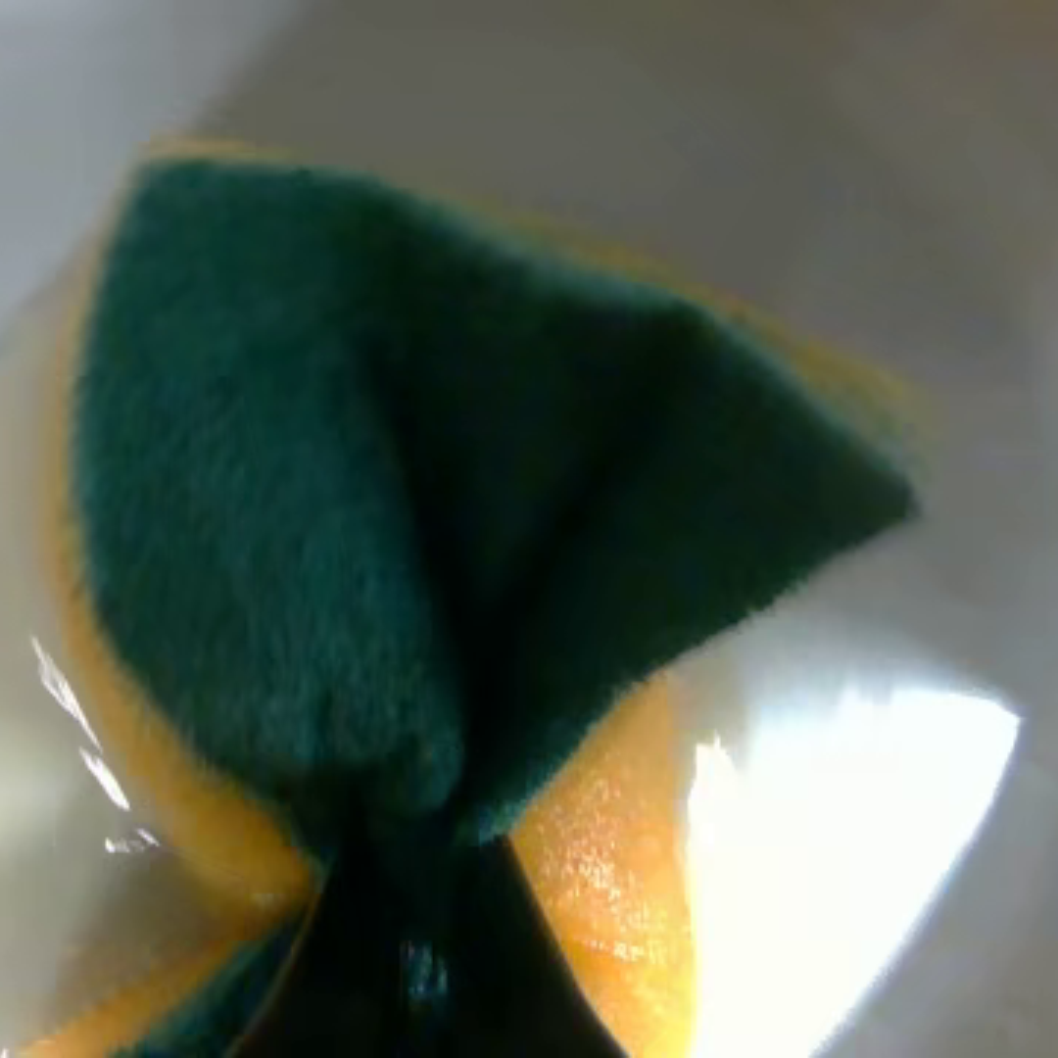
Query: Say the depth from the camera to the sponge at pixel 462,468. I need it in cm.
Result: 10.6
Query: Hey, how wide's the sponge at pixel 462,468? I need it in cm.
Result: 7.2
